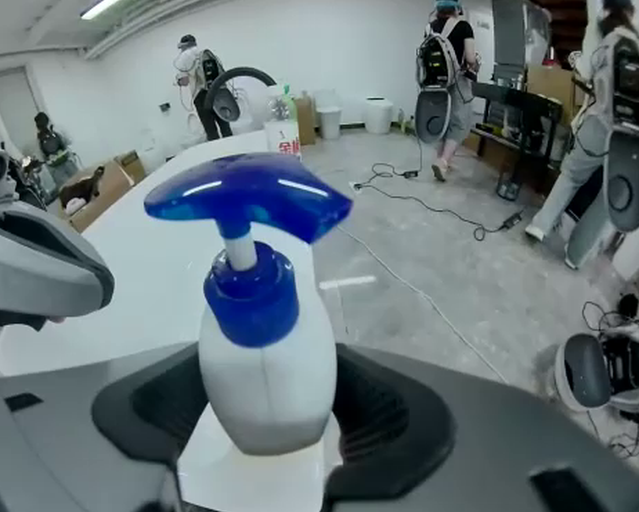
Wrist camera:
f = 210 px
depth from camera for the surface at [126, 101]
Approximately 216.4 centimeters
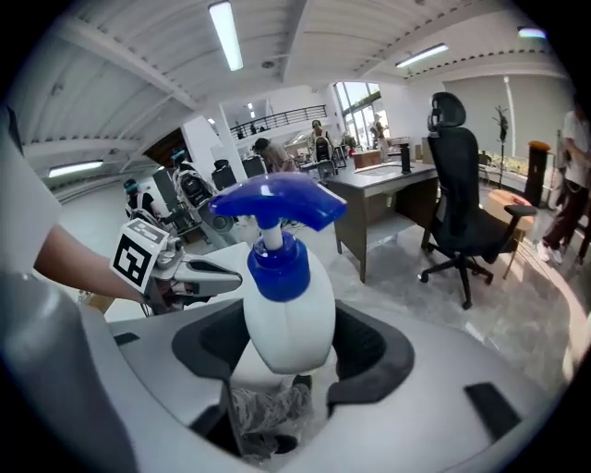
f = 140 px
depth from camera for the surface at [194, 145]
Approximately 264.1 centimeters
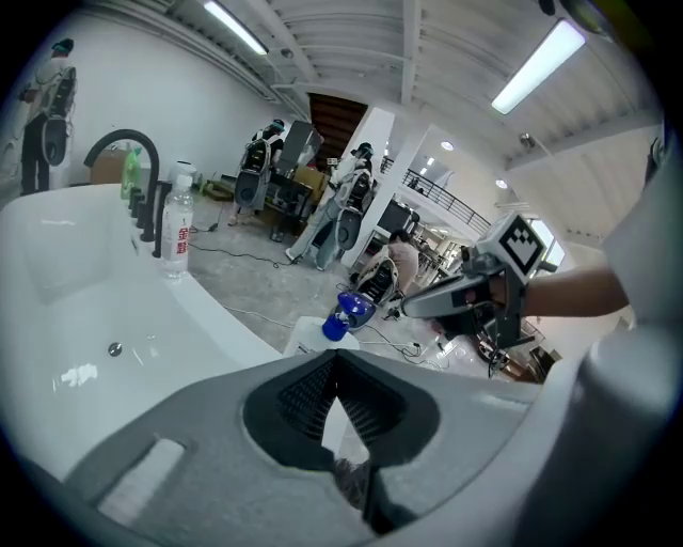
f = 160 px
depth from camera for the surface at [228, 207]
Approximately 249.1 centimeters
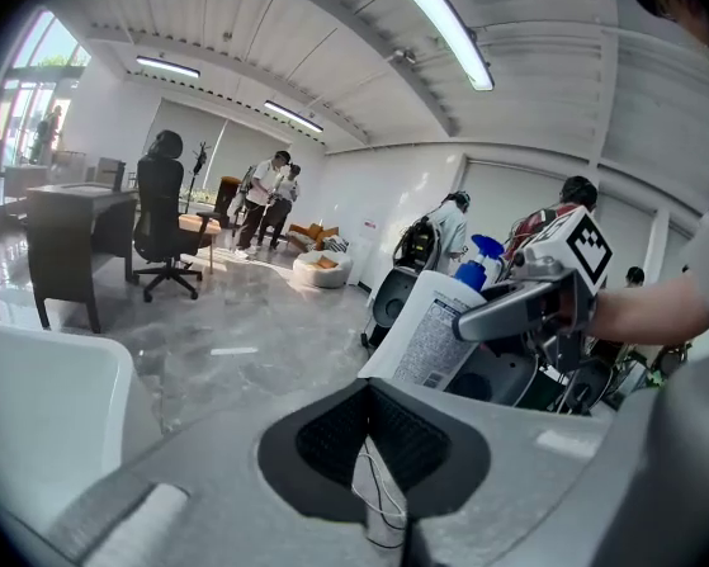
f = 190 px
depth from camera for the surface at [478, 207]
Approximately 220.2 centimeters
